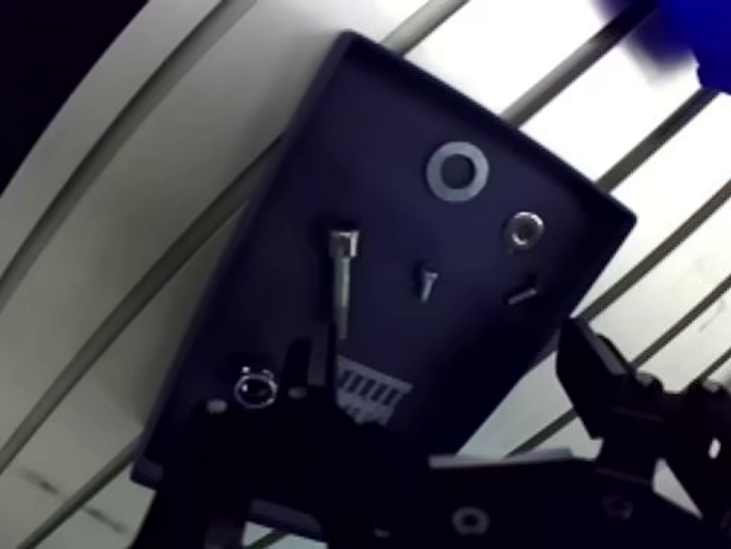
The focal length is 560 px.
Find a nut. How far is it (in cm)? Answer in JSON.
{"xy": [524, 228], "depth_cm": 21.6}
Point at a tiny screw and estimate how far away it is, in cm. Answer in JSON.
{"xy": [426, 275], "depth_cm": 21.5}
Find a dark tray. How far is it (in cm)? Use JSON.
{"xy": [320, 175], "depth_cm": 19.9}
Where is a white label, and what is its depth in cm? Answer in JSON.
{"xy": [358, 389], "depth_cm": 24.5}
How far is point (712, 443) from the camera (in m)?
0.12
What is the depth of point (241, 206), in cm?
21.1
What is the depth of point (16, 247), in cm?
20.7
